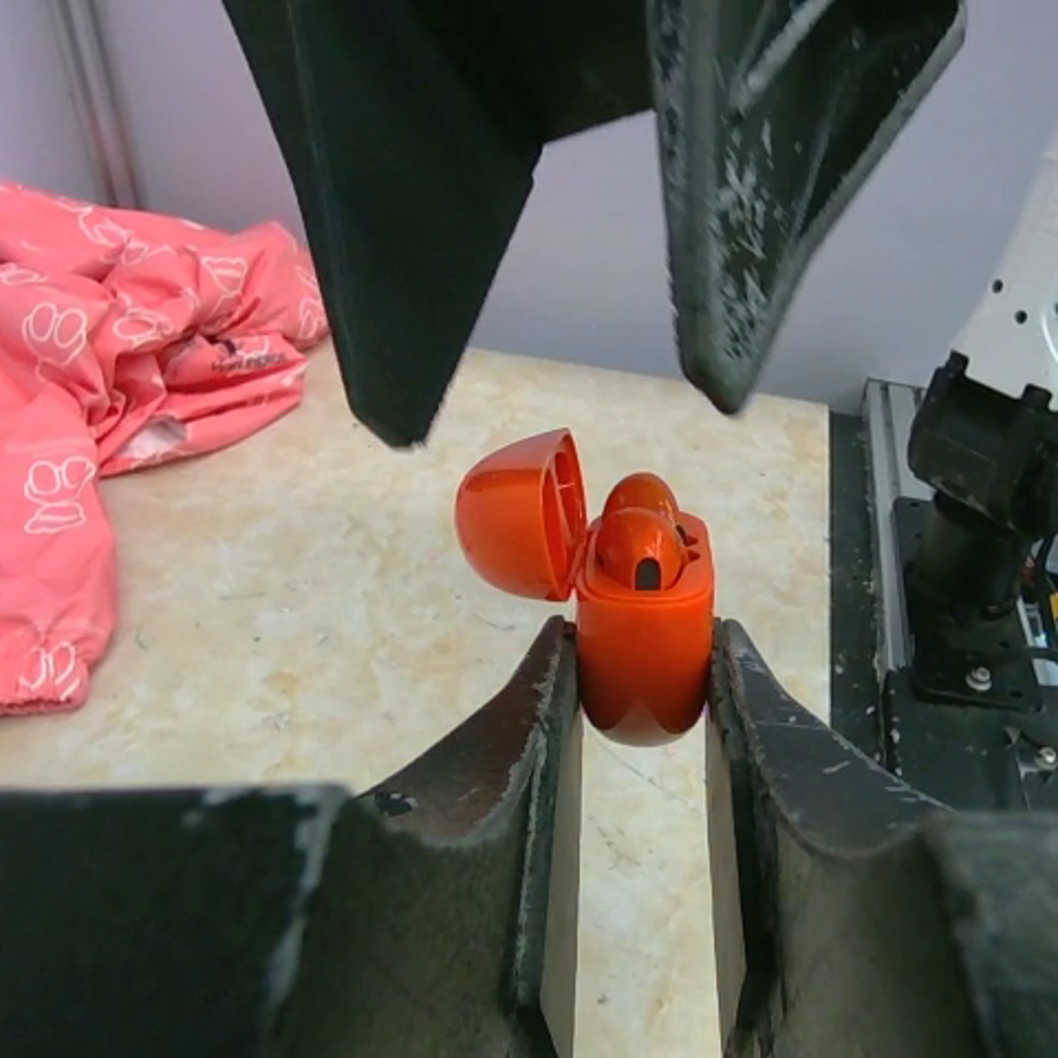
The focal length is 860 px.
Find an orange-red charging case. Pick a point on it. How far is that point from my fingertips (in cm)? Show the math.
Where the fingertips would meet: at (649, 641), depth ≈ 14.9 cm
Orange-red charging case: at (527, 534), depth ≈ 11.7 cm
Forward = object depth - fingertip depth = 11.7 - 14.9 = -3.2 cm
Right of the fingertips ≈ -1.7 cm
Down from the fingertips ≈ -1.9 cm
Total distance = √(forward² + right² + down²) = √((-3.2)² + (-1.7)² + (-1.9)²) = 4.1 cm
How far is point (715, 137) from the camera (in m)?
0.093
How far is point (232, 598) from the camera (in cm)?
47.9
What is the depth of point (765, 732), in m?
0.096
